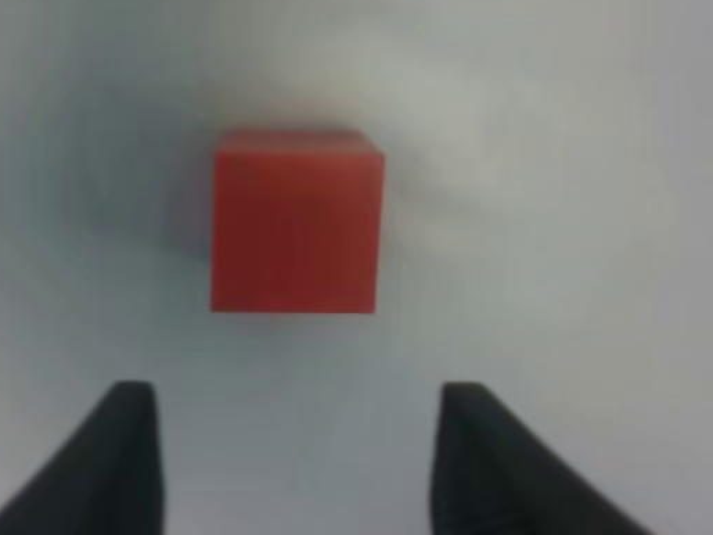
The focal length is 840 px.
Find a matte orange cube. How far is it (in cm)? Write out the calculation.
Position in the image: (299, 194)
Opposite edges: (213, 220), (379, 223)
Span in pixels = √((379 − 213)² + (223 − 220)²) = 166 px
Actual span ≈ 4.0 cm
Distance = focal length × actual span ÷ span in pixels = 840 × 4.0 ÷ 166 = 20.2 cm
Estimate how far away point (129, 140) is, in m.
0.245
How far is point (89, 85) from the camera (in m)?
0.241
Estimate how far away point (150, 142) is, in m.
0.245
